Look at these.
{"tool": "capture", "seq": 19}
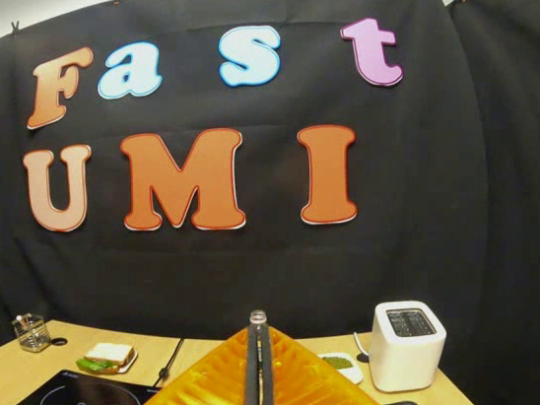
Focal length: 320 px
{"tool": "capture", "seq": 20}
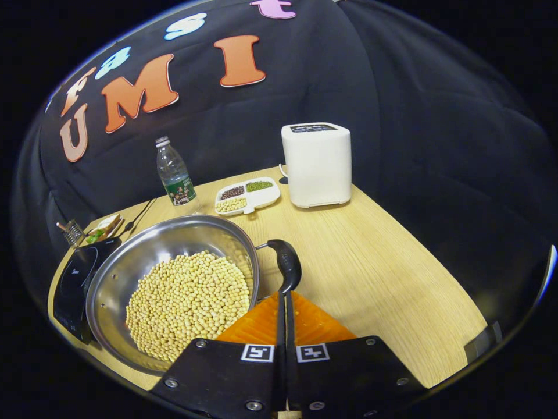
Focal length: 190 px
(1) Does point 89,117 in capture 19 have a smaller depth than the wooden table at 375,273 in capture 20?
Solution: no
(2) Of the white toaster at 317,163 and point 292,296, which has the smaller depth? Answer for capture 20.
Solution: point 292,296
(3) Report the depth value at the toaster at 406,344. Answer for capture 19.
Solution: approx. 0.457 meters
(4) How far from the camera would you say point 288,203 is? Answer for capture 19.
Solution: approx. 0.840 meters
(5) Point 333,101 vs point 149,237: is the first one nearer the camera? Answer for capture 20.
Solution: no
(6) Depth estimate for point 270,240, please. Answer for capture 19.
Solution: approx. 0.840 meters
